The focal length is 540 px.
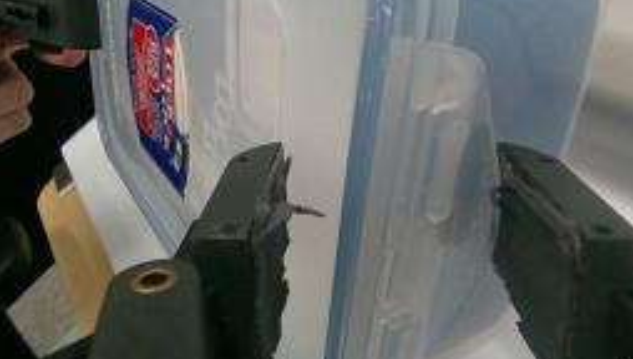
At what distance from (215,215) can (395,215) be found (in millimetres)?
31

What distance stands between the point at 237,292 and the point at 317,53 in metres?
0.043

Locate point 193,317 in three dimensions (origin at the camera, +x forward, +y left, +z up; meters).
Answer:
(0.062, 0.014, -0.015)

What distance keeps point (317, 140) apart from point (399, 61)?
25 mm

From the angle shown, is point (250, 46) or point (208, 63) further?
point (208, 63)

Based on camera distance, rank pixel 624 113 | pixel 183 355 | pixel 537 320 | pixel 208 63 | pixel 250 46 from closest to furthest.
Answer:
pixel 183 355
pixel 537 320
pixel 250 46
pixel 208 63
pixel 624 113

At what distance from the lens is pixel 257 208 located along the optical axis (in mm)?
80

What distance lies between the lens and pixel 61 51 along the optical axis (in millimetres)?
270

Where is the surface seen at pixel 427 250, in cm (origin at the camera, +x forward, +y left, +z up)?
(9.9, -2.0, -1.3)

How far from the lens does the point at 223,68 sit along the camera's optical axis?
151mm

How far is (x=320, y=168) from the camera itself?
0.322 ft

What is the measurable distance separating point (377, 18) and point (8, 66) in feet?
0.910

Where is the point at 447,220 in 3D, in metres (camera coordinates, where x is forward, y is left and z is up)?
(0.098, -0.024, -0.007)

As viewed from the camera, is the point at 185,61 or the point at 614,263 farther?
the point at 185,61

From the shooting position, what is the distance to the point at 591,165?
0.251m

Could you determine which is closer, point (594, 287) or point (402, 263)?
point (594, 287)

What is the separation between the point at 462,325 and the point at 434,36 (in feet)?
0.278

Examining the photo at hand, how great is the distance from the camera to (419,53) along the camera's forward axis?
3.18 inches

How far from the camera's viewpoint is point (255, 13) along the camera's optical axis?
0.118 metres

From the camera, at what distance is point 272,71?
115 mm

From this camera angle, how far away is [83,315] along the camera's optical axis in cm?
40.7

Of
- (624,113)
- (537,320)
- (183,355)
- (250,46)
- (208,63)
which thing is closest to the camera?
(183,355)
